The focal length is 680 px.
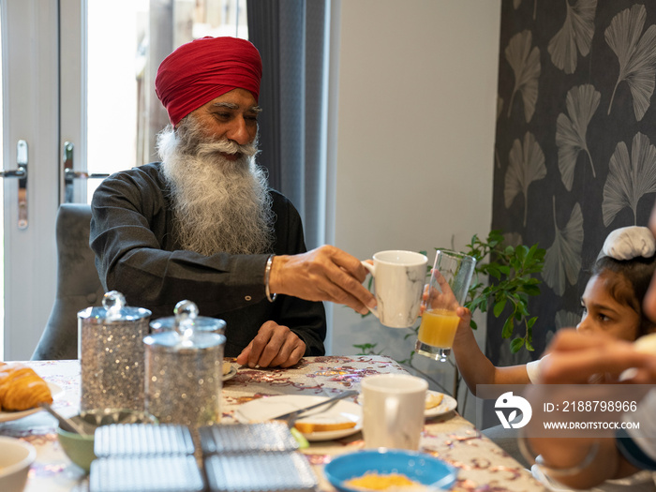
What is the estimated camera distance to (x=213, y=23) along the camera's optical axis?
10.6ft

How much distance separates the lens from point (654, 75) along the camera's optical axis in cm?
207

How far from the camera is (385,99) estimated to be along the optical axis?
299 cm

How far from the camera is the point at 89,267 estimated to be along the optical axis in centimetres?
244

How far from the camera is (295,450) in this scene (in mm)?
923

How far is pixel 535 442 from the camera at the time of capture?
3.34 feet

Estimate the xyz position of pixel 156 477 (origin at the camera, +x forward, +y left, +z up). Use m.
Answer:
(0.82, 0.20, -0.28)

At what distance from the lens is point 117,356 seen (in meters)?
1.09

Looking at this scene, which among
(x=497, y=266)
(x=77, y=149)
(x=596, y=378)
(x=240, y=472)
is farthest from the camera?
(x=77, y=149)

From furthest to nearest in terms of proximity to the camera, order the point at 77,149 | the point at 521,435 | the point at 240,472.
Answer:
the point at 77,149, the point at 521,435, the point at 240,472

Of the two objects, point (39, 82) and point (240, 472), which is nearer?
point (240, 472)

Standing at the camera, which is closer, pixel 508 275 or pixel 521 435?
pixel 521 435

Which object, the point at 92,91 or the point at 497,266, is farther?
the point at 92,91

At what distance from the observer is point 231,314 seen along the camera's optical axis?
2.11m

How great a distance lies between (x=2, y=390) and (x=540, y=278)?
2.15m

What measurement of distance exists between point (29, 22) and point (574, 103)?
7.73ft

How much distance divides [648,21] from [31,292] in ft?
9.04

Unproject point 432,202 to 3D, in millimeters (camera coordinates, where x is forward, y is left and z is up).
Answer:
(3082, -471, 194)

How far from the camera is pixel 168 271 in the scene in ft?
4.77

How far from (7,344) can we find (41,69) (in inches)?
50.2

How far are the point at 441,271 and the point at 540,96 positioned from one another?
1703 millimetres

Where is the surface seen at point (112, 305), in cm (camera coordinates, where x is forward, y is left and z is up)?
(112, 35, -10)

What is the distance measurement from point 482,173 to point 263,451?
2.45 m
